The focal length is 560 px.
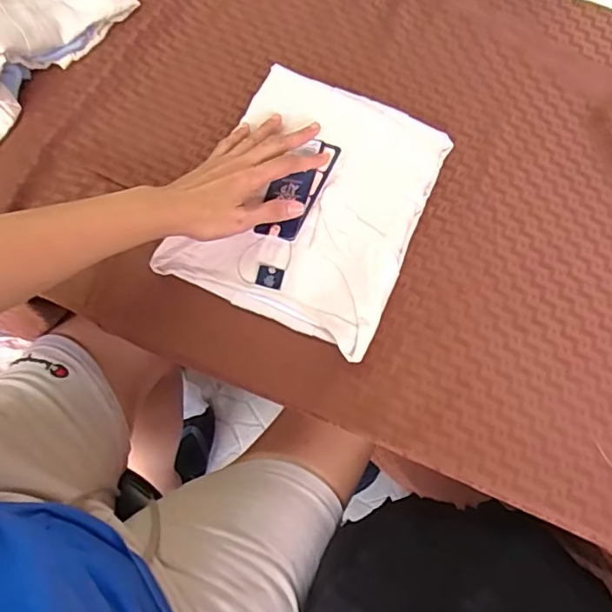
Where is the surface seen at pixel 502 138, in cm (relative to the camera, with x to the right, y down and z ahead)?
(22.5, -19.2, 63.8)

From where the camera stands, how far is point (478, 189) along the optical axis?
613 mm

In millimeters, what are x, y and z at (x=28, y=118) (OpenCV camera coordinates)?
(-307, -207, 615)

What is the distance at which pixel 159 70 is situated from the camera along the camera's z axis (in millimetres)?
658

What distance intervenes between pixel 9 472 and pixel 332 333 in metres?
0.324

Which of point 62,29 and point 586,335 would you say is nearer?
point 586,335

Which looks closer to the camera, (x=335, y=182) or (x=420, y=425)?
(x=420, y=425)

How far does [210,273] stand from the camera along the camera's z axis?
54.8 centimetres

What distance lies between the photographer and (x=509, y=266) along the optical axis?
0.578 m

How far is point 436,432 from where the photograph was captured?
505mm

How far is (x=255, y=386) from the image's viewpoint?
0.529 metres

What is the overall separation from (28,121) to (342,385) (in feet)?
1.476

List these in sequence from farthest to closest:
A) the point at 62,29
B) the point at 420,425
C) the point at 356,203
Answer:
the point at 62,29, the point at 356,203, the point at 420,425

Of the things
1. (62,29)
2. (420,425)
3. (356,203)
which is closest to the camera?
(420,425)

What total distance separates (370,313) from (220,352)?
0.486 feet

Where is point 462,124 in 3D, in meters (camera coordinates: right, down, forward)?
(0.181, -0.210, 0.645)

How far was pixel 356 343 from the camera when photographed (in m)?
0.511

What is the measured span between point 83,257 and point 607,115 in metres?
0.589

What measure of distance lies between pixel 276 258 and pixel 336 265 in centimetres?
6.0

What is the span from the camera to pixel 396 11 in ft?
2.315

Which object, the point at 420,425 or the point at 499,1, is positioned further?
the point at 499,1

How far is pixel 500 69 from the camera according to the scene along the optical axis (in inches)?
26.63

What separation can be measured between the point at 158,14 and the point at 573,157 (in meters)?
0.512
